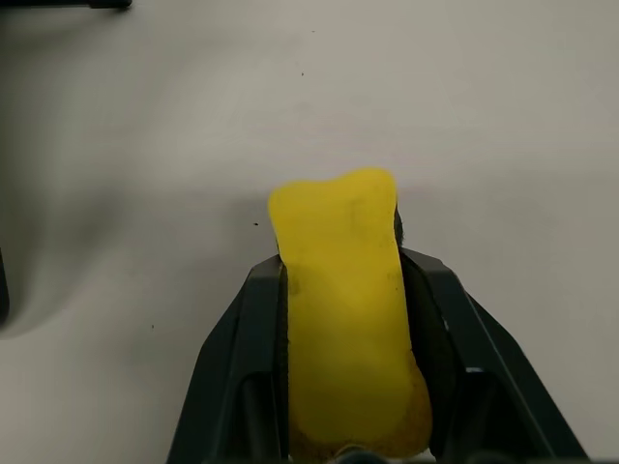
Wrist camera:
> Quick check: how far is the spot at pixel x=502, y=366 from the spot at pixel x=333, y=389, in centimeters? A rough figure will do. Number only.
3
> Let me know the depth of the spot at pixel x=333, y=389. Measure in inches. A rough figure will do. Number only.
3
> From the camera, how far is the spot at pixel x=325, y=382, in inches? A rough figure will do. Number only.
3
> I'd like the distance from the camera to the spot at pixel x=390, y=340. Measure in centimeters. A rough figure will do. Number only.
8
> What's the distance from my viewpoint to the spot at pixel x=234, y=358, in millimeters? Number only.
63
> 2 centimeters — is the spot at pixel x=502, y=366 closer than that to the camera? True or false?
False
